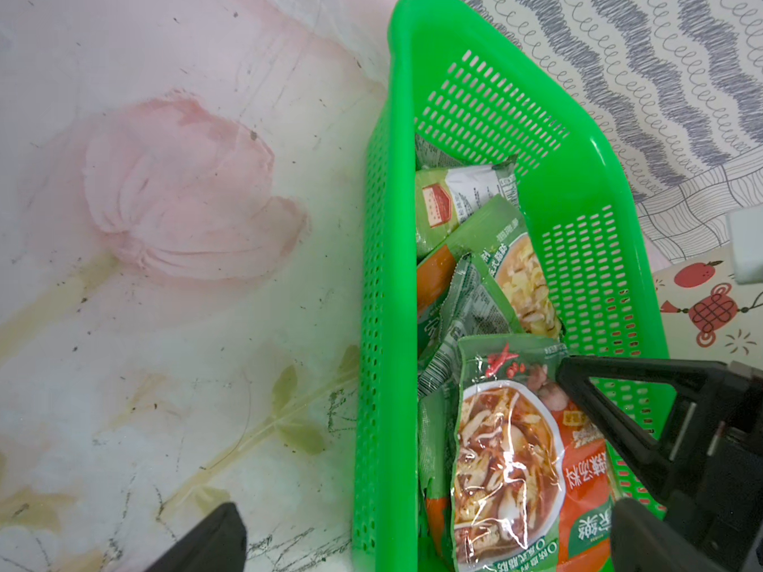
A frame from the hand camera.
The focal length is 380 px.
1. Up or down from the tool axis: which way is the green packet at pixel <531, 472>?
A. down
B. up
A
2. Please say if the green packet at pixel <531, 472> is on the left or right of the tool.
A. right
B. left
A
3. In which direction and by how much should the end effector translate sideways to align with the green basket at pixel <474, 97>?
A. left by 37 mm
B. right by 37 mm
B
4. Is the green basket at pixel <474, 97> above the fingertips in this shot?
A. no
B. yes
B
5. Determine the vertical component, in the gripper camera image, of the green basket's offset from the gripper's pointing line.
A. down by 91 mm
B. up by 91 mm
B
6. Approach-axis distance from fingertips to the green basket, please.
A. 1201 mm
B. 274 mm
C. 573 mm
B
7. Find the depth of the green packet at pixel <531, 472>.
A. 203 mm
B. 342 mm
A
